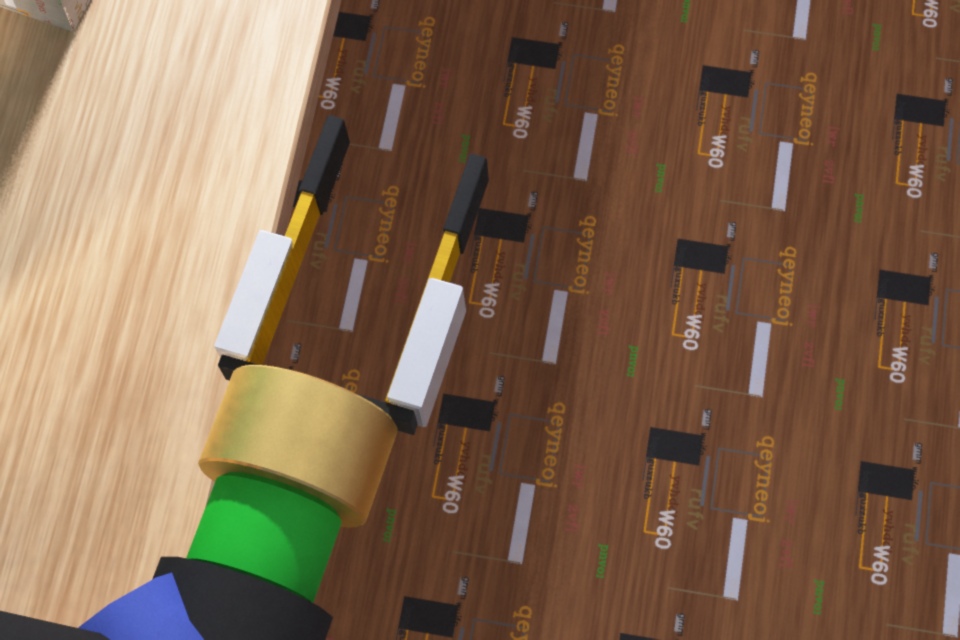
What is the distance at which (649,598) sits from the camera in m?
1.77

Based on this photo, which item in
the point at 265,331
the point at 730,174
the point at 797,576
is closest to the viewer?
the point at 265,331

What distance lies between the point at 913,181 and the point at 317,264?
0.66 meters

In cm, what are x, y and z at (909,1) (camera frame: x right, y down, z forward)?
(49.2, -36.5, 203.3)

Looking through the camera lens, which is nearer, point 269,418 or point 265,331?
point 269,418

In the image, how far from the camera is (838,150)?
196.1cm

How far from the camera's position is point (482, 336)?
188.1 cm

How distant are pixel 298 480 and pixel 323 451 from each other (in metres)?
0.02

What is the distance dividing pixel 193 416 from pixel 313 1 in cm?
24.2

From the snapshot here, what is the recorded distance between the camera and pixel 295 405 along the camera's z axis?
74.2 centimetres

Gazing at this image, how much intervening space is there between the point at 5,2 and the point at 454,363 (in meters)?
0.97

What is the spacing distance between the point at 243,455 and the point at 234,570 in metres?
0.05

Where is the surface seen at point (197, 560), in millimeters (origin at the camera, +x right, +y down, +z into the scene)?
(-118, 100, 739)

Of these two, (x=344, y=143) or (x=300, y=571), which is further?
(x=344, y=143)

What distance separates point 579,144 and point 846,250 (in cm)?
31.4

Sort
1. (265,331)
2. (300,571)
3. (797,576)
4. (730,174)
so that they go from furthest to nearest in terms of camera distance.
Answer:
(730,174), (797,576), (265,331), (300,571)

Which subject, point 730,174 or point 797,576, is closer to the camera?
point 797,576

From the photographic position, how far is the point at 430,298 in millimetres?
782

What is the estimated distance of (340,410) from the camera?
0.75 metres

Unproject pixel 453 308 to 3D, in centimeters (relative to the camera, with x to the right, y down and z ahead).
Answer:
(-1.2, -0.5, 78.0)

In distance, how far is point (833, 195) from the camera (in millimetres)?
1940

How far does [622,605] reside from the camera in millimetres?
1771

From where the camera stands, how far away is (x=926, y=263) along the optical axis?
1909mm
